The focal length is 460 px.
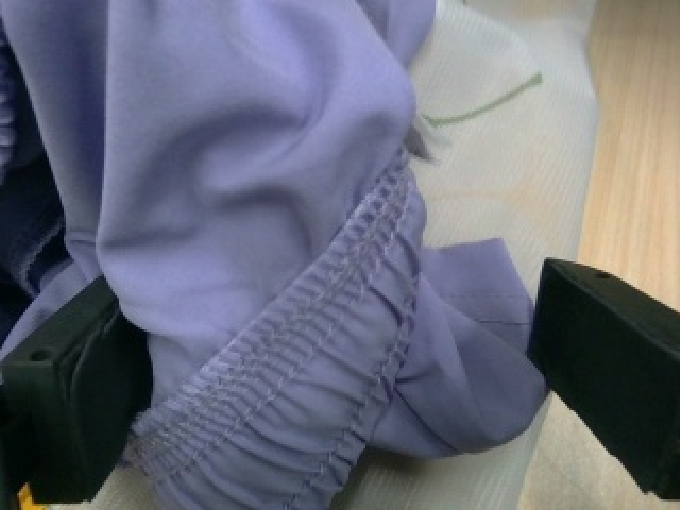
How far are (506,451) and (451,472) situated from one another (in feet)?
0.050

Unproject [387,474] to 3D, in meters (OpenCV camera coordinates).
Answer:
(0.011, 0.050, 0.105)

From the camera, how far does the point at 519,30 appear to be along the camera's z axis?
170 mm

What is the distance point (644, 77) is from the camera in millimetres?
183

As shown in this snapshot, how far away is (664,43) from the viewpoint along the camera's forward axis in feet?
0.633

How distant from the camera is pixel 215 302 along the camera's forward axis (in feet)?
0.204

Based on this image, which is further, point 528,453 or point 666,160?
point 666,160

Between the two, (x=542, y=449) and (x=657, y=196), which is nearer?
(x=542, y=449)

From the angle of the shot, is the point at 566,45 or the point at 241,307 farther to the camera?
the point at 566,45

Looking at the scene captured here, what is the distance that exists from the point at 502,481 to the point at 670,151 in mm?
134

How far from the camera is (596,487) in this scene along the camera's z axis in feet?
0.373

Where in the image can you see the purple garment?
(217, 202)

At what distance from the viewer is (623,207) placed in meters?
0.158

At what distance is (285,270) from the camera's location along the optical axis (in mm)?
64

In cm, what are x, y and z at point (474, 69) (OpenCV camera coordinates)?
(4.3, -6.0, 15.3)

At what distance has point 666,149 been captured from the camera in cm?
17.1

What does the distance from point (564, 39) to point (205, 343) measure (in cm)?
17.6

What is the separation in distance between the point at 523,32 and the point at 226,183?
0.152 meters
